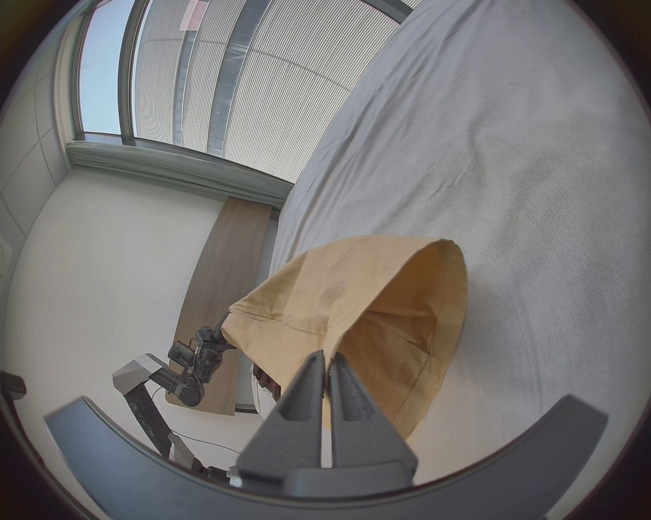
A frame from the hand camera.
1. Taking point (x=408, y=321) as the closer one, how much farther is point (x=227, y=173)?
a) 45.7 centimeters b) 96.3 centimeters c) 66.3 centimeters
b
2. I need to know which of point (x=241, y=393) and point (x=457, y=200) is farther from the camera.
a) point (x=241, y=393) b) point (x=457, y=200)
a
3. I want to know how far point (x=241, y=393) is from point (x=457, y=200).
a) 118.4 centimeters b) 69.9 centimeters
a
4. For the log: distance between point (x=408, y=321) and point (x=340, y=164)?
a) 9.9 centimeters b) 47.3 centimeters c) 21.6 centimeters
b
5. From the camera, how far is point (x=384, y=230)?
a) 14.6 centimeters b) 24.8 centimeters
b
